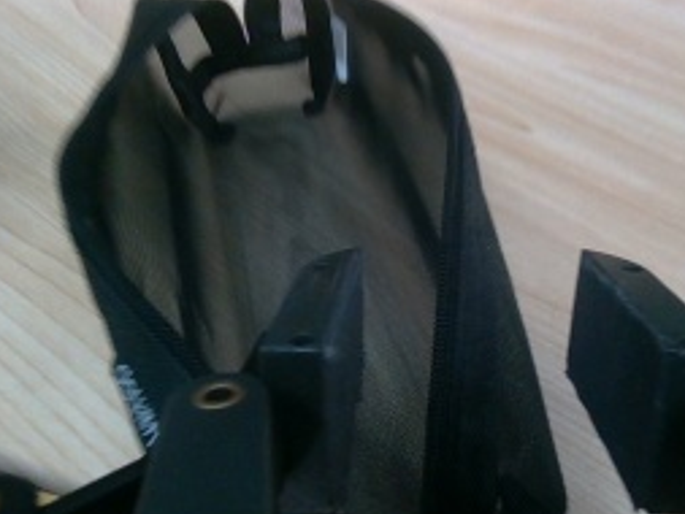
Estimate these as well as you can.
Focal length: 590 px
**Question:** Please report the distance between the lens and the pouch located at x=228, y=220. Use mm. Format: JSON
**Answer:** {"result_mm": 222}

**Question:** Give me the depth of pixel x=488, y=39. Use mm. Format: JSON
**Answer:** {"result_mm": 280}

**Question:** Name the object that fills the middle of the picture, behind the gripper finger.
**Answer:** An open black mesh bag.

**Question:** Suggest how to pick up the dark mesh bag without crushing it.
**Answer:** Grip it gently by an edge.

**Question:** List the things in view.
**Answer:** An open black mesh bag, a pale wooden surface and dark gripper fingers are in view.

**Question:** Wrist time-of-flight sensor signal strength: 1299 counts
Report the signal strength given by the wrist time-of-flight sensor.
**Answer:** The wrist time-of-flight sensor's signal strength is 1299 counts.

